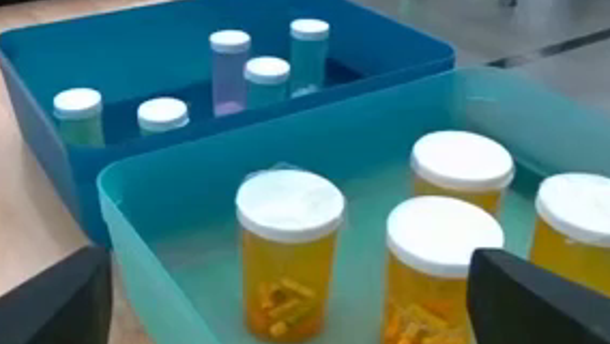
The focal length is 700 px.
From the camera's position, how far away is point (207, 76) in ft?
1.821

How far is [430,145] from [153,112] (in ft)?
0.476

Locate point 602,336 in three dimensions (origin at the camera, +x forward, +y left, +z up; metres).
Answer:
(0.079, -0.032, -0.018)

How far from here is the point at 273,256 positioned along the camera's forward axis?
29.1 cm

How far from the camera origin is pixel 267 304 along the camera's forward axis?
0.308m

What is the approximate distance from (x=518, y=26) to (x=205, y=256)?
3250mm

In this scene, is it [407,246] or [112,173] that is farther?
[112,173]

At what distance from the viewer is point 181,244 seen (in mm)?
370

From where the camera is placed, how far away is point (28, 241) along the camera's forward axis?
0.367 metres

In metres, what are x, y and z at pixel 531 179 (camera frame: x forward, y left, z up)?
(0.417, -0.129, -0.004)

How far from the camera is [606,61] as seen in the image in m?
3.028

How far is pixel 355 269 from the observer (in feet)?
1.191

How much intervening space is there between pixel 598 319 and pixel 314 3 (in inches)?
19.44

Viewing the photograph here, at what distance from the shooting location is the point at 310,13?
1.833 ft

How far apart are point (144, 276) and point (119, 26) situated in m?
0.273

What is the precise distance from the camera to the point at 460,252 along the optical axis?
0.272m

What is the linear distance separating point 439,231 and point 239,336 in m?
0.105

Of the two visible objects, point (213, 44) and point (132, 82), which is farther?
point (132, 82)

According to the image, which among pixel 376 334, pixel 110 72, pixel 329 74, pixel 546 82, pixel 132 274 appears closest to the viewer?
pixel 132 274

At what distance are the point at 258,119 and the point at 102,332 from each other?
276 millimetres

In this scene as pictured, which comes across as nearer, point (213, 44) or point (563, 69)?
point (213, 44)

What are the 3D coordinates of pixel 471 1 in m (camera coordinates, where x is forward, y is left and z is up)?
(3.646, -0.836, 0.874)

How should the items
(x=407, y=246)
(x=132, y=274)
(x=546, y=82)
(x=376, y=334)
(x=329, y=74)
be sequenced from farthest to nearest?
(x=546, y=82), (x=329, y=74), (x=376, y=334), (x=132, y=274), (x=407, y=246)
